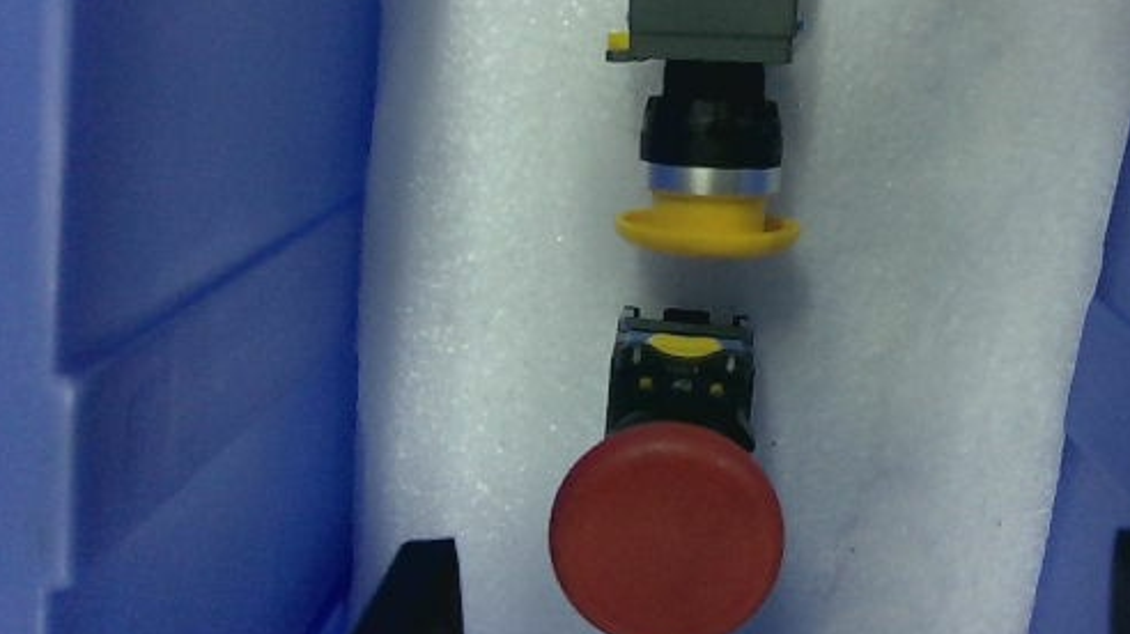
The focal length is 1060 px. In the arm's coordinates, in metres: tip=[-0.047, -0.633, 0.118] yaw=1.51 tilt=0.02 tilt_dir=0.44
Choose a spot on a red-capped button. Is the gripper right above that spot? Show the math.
Red-capped button: pixel (667, 520)
Spot straight below the gripper: (773, 532)
Offset right in the picture ~ -0.016 m
Offset up in the picture ~ 0.003 m
Picture right, in the arm's axes = (cos(yaw), sin(yaw)) = (cos(1.51), sin(1.51)) = (0.061, 0.998)
Picture up, in the arm's axes = (-sin(yaw), cos(yaw)) = (-0.998, 0.061)
Move = offset right * picture right + offset up * picture up = -0.016 * (0.061, 0.998) + 0.003 * (-0.998, 0.061) = (-0.004, -0.016) m
Target = tip + move = (-0.047, -0.633) + (-0.004, -0.016) = (-0.051, -0.649) m
Length of the move = sqrt((-0.004)**2 + (-0.016)**2) = 0.016 m
Lined up (within 0.02 m)? 0.016 < 0.02, so yes
